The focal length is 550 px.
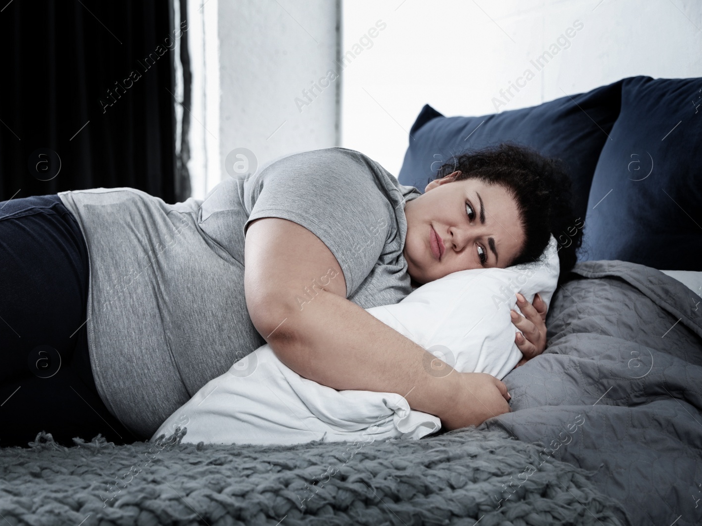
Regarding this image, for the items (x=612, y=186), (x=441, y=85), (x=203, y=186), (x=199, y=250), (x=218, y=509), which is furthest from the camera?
(x=203, y=186)

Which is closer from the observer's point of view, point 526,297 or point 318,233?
point 318,233

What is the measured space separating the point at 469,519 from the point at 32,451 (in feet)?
1.89

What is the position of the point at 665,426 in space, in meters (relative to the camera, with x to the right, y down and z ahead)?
(0.41, 0.21, 0.72)

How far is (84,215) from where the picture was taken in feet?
3.08

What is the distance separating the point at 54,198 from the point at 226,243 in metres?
0.33

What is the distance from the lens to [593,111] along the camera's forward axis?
1373mm

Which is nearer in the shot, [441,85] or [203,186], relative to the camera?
[441,85]

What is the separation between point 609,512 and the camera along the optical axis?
58cm

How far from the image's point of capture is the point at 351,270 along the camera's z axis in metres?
0.86

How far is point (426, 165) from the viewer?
167 centimetres

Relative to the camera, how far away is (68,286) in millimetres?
845

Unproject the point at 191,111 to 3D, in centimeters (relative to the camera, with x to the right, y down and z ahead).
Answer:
(-83, -79, 284)

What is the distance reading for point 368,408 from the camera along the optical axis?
2.51ft

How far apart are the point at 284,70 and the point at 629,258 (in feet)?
7.30

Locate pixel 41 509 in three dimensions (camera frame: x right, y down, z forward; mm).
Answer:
(-278, 222, 490)

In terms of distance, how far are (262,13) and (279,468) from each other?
8.80 ft

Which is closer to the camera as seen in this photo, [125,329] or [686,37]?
[125,329]

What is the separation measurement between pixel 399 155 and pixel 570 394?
75.9 inches

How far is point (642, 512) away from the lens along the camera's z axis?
1.98 ft

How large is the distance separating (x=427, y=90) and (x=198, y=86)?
1.20 m

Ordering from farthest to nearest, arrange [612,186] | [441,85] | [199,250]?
[441,85] → [612,186] → [199,250]

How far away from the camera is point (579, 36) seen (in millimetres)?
1711
